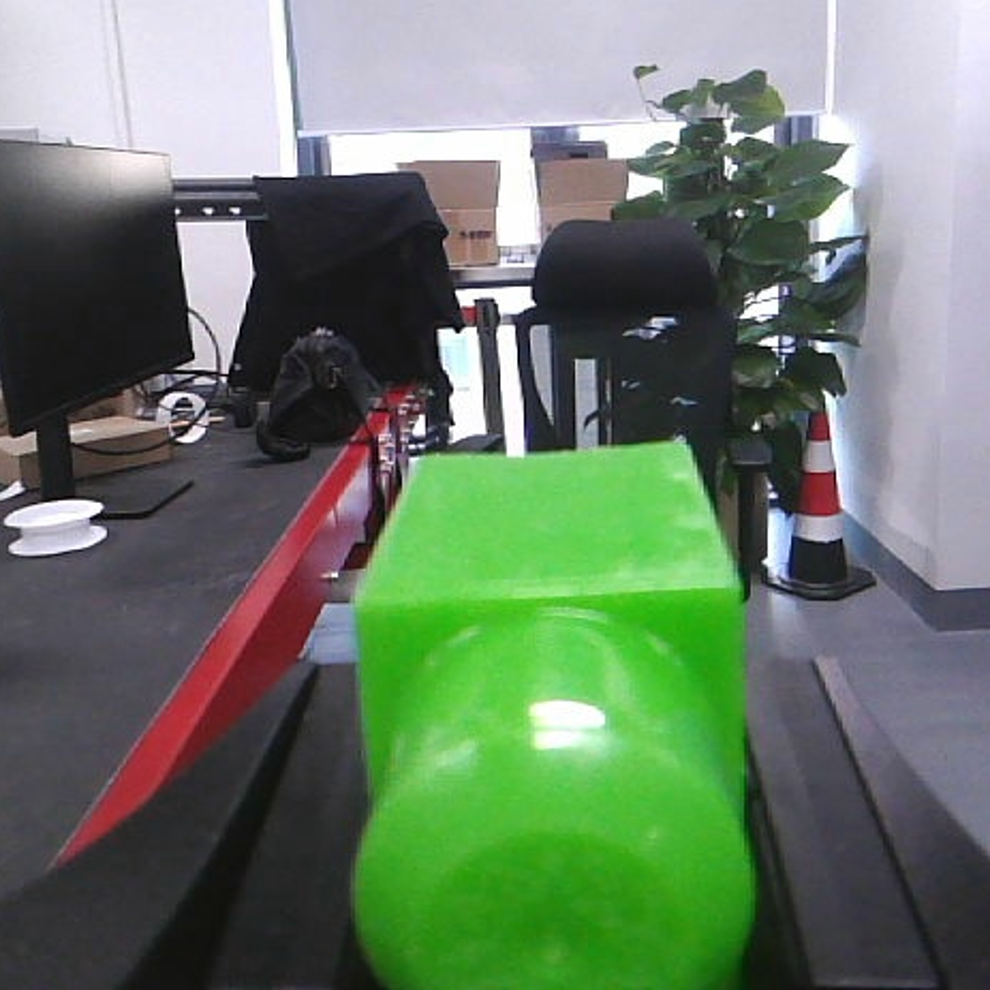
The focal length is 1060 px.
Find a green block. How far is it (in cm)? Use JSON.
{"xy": [542, 565], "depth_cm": 9.2}
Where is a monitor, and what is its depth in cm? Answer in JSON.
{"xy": [78, 285], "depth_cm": 135.3}
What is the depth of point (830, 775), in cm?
9.1
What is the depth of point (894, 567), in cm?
284.4
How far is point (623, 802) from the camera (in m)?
0.08
